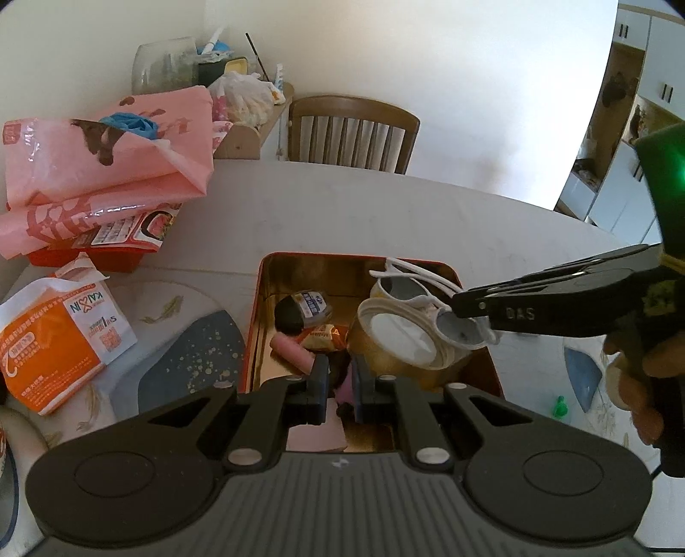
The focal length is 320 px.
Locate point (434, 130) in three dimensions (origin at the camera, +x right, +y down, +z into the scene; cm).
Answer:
(36.9, -59.5, 109.2)

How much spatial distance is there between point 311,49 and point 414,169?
62.3 centimetres

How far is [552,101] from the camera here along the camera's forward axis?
945 mm

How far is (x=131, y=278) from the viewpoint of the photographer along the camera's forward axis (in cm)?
31.8

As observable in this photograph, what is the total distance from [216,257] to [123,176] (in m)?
0.158

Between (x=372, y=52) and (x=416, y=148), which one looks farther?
(x=416, y=148)

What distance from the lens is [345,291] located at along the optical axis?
320 millimetres

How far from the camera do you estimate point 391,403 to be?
0.303 feet

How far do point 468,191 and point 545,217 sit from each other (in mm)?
188

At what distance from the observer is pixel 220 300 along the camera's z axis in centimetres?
31.5

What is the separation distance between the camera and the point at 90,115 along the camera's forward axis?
0.363 metres

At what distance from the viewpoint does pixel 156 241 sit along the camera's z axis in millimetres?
228

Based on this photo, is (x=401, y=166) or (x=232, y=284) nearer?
(x=232, y=284)

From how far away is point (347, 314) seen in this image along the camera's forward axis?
1.037 ft

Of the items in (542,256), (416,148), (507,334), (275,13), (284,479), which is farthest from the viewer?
(416,148)

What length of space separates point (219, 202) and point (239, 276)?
166 millimetres

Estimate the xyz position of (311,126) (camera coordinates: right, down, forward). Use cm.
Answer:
(-9.5, -55.7, 102.3)
